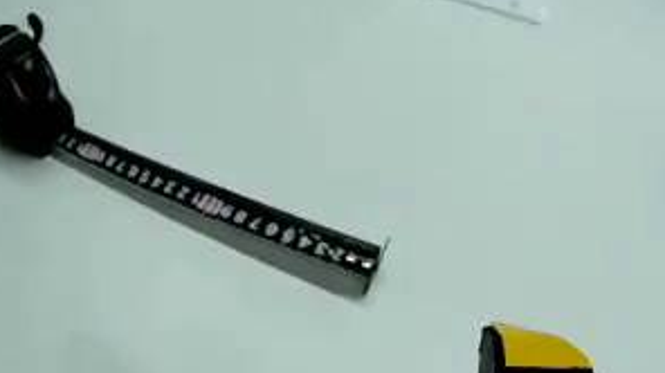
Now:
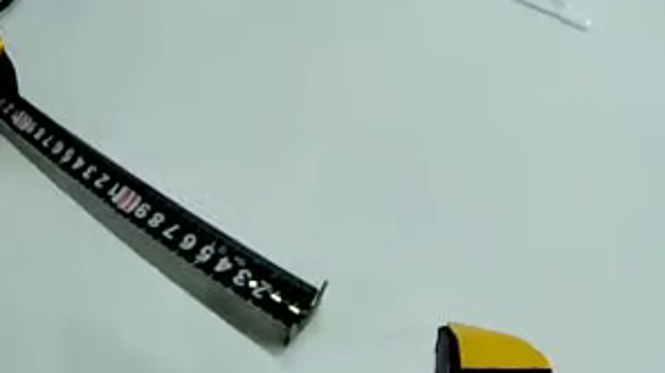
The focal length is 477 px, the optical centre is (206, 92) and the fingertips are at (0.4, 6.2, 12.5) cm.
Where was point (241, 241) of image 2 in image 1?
[314, 222]
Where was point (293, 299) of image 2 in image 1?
[364, 257]
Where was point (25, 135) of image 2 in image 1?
[97, 164]
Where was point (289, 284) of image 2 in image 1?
[358, 247]
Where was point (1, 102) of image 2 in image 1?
[62, 137]
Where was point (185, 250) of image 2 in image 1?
[270, 236]
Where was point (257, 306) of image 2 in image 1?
[340, 267]
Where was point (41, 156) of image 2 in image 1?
[118, 179]
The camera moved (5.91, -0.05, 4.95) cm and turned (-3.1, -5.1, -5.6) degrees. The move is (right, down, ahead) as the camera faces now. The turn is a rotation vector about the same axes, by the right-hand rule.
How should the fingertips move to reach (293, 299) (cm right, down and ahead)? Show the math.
Match in image 1: (364, 257)
Lens distortion: too large to triangulate
Depth by eye ≈ 17.3 cm
Right of the camera ≈ 3.4 cm
Down from the camera ≈ 8.2 cm
Offset = (right, down, depth) - fingertips = (3.4, 8.2, 17.3) - (0.4, 6.2, 12.5) = (3.0, 2.0, 4.8) cm
Between the fingers? no
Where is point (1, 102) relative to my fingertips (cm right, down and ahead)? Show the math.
Match in image 1: (62, 137)
Lens distortion: too large to triangulate
Depth by eye ≈ 28.8 cm
Right of the camera ≈ -13.3 cm
Down from the camera ≈ 0.6 cm
Offset = (right, down, depth) - fingertips = (-13.3, 0.6, 28.8) - (0.4, 6.2, 12.5) = (-13.7, -5.6, 16.3) cm
Between the fingers? no
